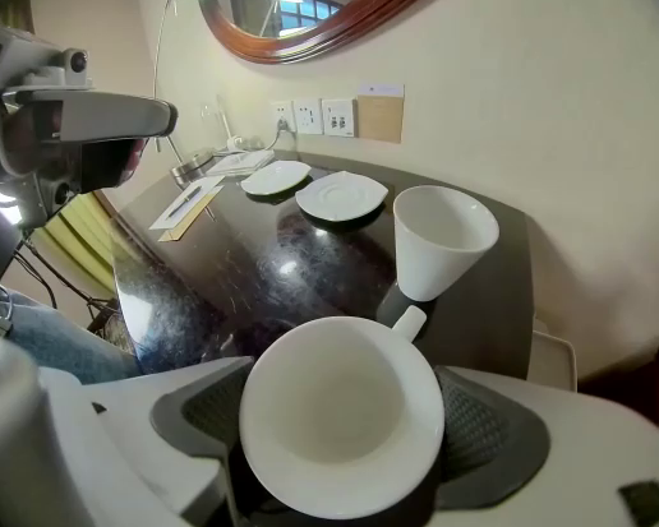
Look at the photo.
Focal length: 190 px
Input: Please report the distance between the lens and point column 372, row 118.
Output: Somewhere near 13.9 in.
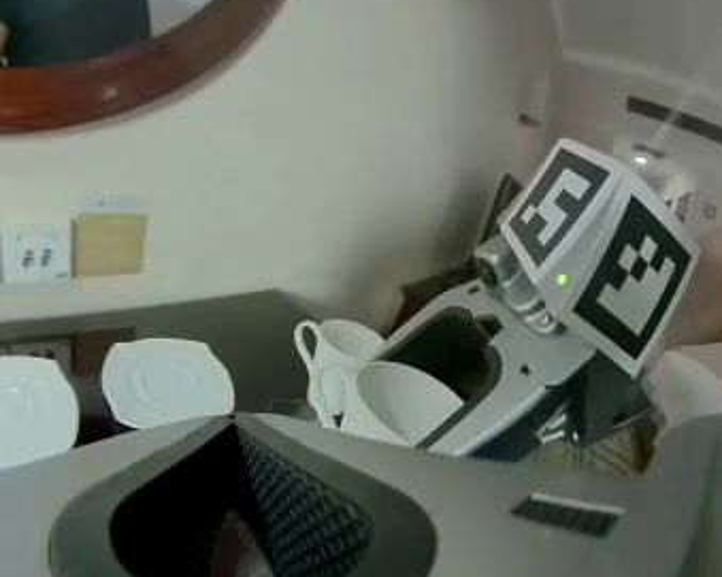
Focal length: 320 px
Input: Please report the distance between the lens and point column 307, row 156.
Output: Somewhere near 22.7 in.
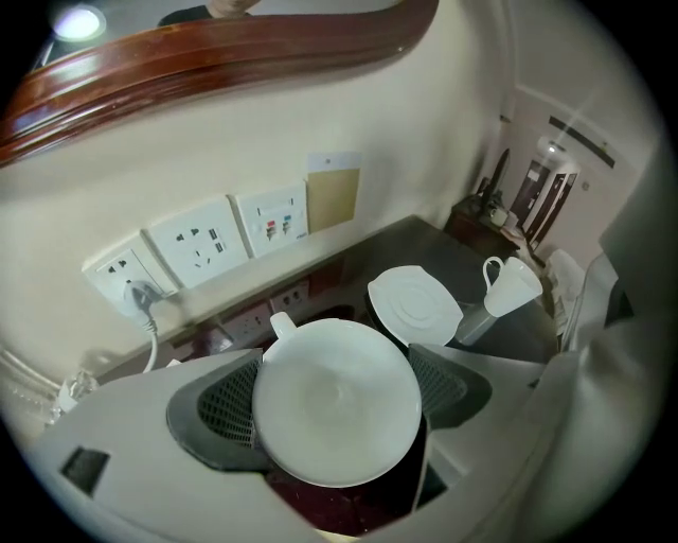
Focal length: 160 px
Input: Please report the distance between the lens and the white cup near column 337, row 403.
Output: Somewhere near 3.0 in.
